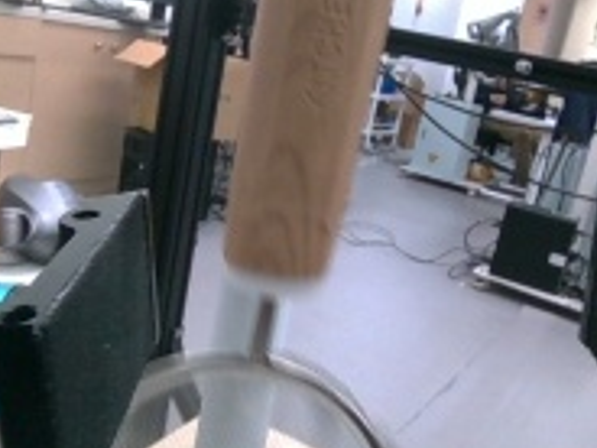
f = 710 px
Q: Quick one: depth of point <556, 417>?
A: approximately 211 centimeters
Q: Taking 300 centimeters as the threshold, is point <381, 180> beyond it from the camera? (Y/N)
A: Y
Q: Could you estimate how far point <374, 345> is from the camera?
A: approximately 237 centimeters
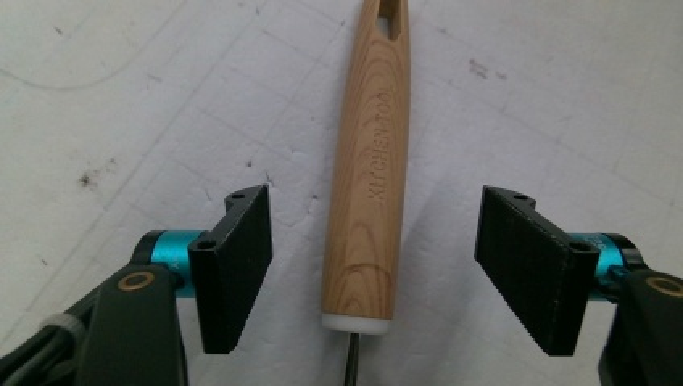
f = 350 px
Q: Quick one: depth of the wooden handle located at <374, 169>?
A: approximately 10 centimeters
Q: Taking 5 centimeters as the threshold, is point <42, 94> beyond it from the camera? (Y/N)
A: Y
Q: Could you estimate how far point <176, 253> is from the camera?
A: approximately 7 centimeters
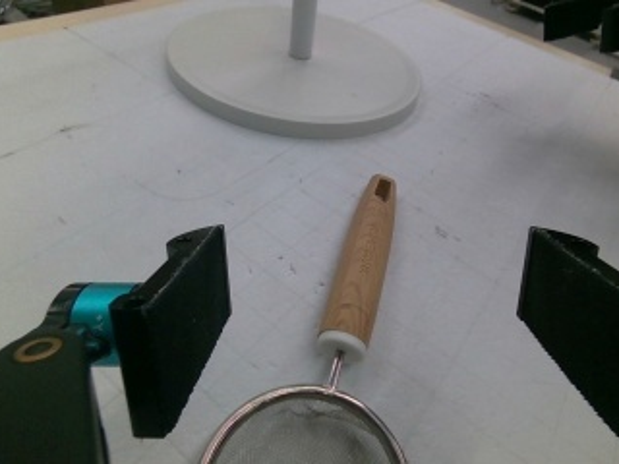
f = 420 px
Q: Quick one: depth of the handle located at <364, 265>?
A: approximately 19 centimeters
Q: Taking 9 centimeters as the threshold, is point <213, 219> beyond it from the camera? (Y/N)
A: Y
Q: Could you estimate how far point <320, 227> is from the camera?
A: approximately 23 centimeters
